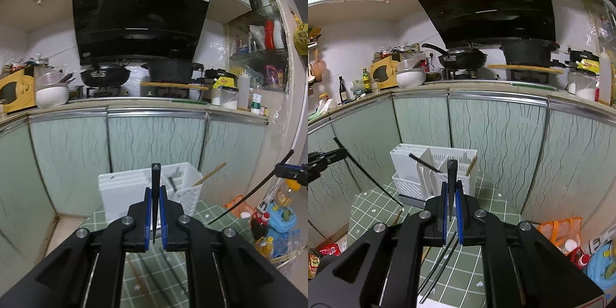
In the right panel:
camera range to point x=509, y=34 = 0.730 metres
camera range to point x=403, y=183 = 0.396 metres
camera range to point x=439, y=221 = 0.077 metres
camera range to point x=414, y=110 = 0.798 metres
